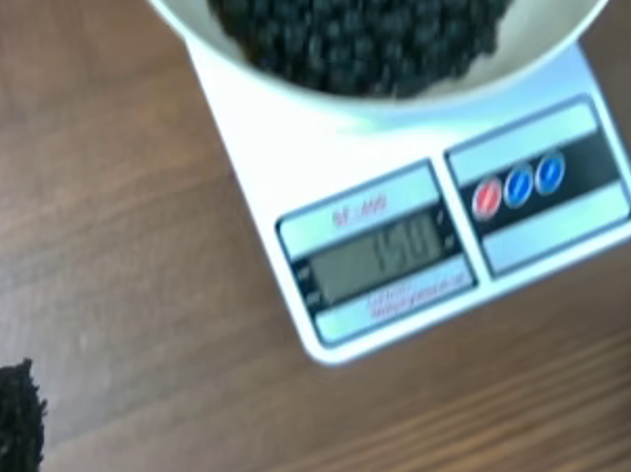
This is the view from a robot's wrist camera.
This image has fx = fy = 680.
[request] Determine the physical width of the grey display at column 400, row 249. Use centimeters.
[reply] 2.0 cm.
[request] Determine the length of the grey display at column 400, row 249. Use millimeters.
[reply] 51 mm.
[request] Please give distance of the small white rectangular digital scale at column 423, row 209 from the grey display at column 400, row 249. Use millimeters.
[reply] 18 mm.
